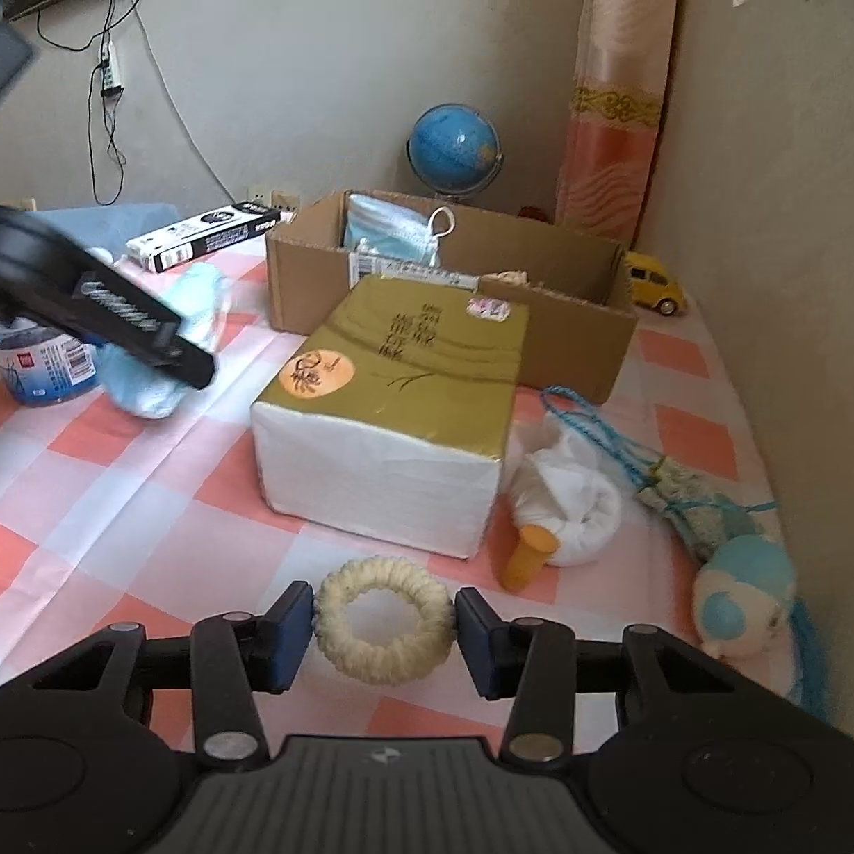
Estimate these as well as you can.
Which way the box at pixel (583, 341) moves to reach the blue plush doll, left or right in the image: right.
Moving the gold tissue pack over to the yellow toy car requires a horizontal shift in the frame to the right.
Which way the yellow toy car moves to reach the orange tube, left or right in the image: left.
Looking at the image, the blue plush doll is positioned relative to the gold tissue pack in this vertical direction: down.
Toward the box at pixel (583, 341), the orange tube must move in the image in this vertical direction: up.
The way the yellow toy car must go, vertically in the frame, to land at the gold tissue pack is down.
